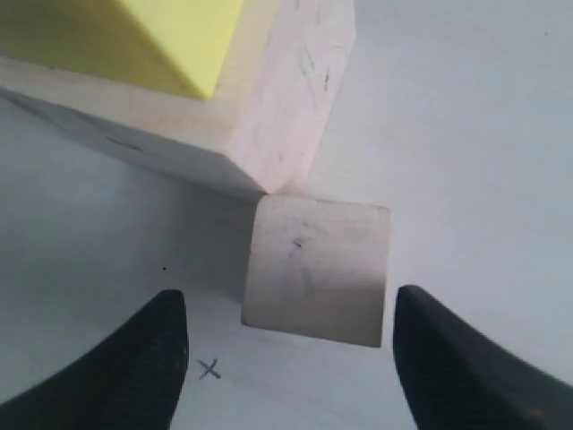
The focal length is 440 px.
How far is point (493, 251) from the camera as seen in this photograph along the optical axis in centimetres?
15.2

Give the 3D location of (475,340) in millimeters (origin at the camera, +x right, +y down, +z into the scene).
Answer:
(37, 28, 87)

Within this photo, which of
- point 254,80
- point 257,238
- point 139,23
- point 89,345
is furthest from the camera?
point 89,345

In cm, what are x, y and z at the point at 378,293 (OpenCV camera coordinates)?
(2.5, 2.6, 12.0)

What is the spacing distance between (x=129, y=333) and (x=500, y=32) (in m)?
0.16

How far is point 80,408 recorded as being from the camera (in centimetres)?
6.7

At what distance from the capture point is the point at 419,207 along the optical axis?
0.16 m

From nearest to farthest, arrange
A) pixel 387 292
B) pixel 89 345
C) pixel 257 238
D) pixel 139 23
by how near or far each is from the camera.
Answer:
pixel 139 23
pixel 257 238
pixel 387 292
pixel 89 345

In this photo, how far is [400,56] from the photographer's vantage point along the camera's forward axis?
174 mm

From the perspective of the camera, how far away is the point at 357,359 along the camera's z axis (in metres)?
0.15

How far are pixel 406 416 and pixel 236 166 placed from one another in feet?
0.34

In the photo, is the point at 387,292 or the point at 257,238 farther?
the point at 387,292

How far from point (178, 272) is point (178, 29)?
0.12 m

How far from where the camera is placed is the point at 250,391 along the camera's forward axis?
0.16 meters

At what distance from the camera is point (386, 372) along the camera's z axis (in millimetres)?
151

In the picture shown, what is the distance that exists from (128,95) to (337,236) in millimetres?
66

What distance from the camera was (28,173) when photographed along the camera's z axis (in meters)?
0.20

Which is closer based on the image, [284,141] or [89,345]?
[284,141]

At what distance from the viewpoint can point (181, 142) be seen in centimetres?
10.0

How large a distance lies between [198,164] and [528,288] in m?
0.11

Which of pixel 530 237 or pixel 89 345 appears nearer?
pixel 530 237

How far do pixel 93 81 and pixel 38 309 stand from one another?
0.410ft

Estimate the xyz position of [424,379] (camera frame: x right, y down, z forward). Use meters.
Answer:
(0.031, 0.040, 0.099)
